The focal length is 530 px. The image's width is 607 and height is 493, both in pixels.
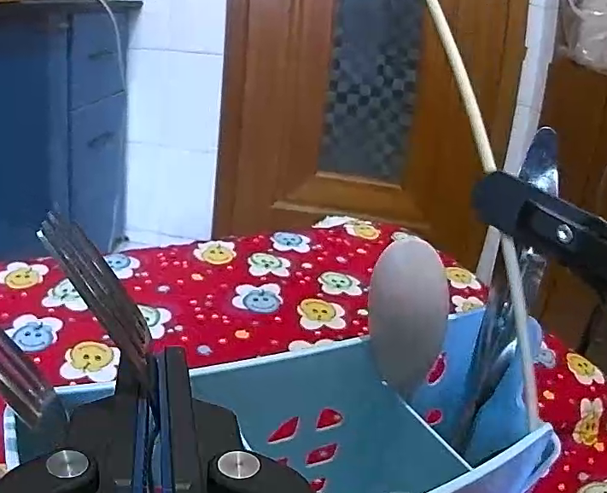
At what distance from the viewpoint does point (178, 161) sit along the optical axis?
1.56m

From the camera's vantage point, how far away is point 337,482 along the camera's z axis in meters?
0.20

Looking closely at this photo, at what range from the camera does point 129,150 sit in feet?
5.07

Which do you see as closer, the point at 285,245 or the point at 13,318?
the point at 13,318

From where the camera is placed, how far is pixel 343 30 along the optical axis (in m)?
1.37

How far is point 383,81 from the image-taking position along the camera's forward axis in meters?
1.43

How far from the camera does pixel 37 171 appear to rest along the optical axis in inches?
39.70

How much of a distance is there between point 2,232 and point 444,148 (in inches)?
47.09

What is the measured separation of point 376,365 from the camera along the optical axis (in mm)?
179

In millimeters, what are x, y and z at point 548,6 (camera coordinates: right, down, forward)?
(742, -644, 1279)

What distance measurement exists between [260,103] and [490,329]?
133.6 centimetres

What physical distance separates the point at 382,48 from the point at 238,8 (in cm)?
41.2

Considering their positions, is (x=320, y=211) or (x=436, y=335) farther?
(x=320, y=211)

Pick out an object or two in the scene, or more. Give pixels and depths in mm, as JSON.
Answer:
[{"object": "blue caddy", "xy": [349, 439], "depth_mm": 191}]

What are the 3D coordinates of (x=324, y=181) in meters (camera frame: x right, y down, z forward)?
(0.065, -0.189, 1.546)

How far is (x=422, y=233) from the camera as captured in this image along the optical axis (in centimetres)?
160.9

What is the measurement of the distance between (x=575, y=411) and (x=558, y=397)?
0.058 ft

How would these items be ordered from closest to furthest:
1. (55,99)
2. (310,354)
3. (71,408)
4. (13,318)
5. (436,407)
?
(71,408)
(310,354)
(436,407)
(13,318)
(55,99)
